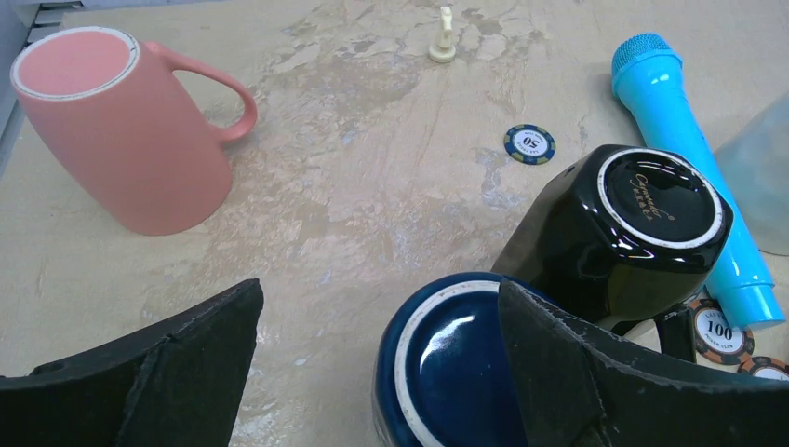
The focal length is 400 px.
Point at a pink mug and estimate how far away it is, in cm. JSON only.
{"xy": [127, 134], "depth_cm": 20.2}
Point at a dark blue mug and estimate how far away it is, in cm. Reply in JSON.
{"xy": [445, 400], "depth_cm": 13.8}
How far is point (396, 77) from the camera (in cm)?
34.8
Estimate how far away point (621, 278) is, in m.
0.15
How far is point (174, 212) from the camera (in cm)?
25.0
